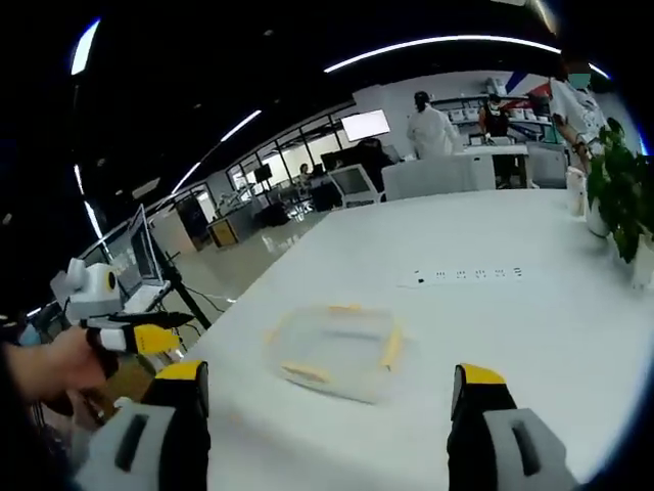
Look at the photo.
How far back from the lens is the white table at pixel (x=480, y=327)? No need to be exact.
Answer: approx. 25 cm
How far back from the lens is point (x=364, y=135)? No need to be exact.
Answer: approx. 247 cm
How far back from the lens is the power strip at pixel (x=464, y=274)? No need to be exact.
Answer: approx. 36 cm
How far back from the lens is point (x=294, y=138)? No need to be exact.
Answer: approx. 528 cm
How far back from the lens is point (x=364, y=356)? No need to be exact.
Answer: approx. 29 cm
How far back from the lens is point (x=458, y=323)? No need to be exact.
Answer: approx. 27 cm
